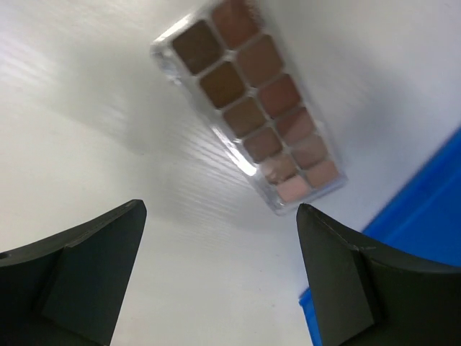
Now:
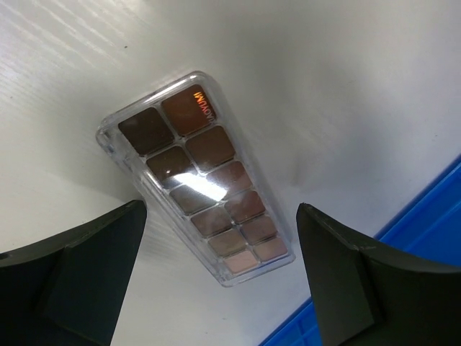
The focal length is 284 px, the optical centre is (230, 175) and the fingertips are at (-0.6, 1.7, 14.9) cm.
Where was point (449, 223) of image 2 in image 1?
out of view
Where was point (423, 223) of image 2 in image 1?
out of view
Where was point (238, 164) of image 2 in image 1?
[287, 77]
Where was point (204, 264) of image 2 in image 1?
[258, 192]
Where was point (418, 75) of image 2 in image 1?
out of view
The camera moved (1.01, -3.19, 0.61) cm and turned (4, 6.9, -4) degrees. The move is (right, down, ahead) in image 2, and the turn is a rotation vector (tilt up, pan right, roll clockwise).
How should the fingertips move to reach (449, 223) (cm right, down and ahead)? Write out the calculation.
In image 1: out of view, so can't triangulate
Estimated depth: about 16.2 cm
Right of the camera: about 12.7 cm
Down from the camera: about 2.7 cm
From the fingertips = (right, down, depth) - fingertips = (12.7, 2.7, 16.2) - (-0.6, 1.7, 14.9) = (13.3, 1.0, 1.3) cm
Between the fingers? no
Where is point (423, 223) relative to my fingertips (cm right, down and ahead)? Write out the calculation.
In image 1: out of view, so can't triangulate
Estimated depth: about 17.3 cm
Right of the camera: about 11.9 cm
Down from the camera: about 3.0 cm
From the fingertips = (right, down, depth) - fingertips = (11.9, 3.0, 17.3) - (-0.6, 1.7, 14.9) = (12.5, 1.3, 2.4) cm
Between the fingers? no
